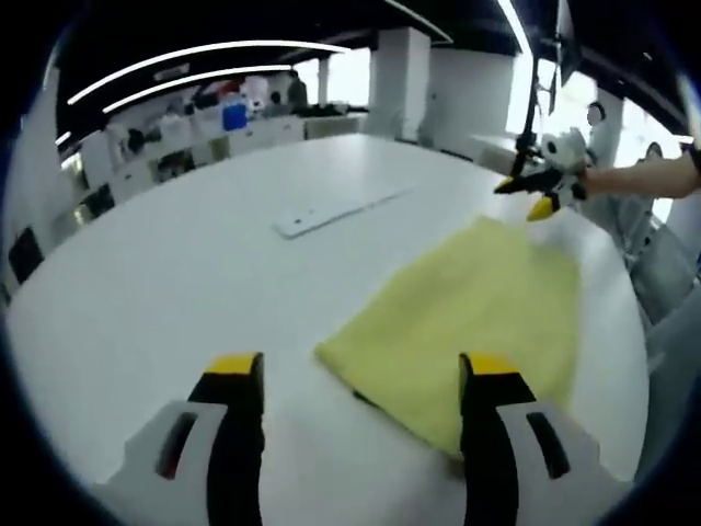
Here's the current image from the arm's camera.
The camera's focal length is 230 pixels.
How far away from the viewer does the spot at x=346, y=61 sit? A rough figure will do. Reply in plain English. Close to 13 feet.
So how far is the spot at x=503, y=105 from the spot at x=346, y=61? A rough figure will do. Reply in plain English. Best guess: 11 feet.
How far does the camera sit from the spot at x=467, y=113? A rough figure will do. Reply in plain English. About 11 feet from the camera.
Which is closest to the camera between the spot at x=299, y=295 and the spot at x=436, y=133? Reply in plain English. Closer: the spot at x=299, y=295
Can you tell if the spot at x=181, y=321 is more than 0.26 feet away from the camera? yes
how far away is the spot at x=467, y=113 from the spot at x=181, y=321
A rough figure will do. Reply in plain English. Best guess: 16 feet.
